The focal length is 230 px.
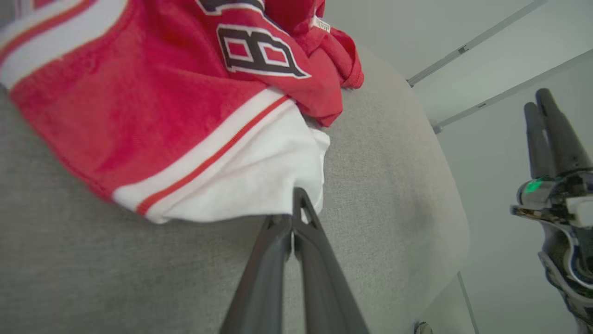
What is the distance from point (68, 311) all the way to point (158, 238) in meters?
0.042

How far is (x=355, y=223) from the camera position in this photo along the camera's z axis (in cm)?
21.6

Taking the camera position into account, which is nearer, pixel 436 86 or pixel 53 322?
pixel 53 322

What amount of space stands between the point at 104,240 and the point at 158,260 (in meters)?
0.025

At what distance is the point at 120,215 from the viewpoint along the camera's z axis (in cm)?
10.3

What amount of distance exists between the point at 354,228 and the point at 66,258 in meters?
0.194

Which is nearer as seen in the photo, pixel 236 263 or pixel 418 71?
pixel 236 263

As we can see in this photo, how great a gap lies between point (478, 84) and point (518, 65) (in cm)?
17.7

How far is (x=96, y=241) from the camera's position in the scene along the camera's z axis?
95 millimetres

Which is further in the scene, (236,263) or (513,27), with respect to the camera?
(513,27)

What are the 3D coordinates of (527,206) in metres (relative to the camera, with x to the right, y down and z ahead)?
(0.203, 0.025, 0.193)

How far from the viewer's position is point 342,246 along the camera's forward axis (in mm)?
194

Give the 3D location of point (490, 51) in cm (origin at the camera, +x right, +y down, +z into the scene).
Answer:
(91.7, -60.0, 103.8)

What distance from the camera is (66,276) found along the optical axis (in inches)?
3.38

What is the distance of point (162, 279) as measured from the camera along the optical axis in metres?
0.108

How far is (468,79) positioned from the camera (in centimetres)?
116.9

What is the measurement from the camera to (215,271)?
0.411 ft
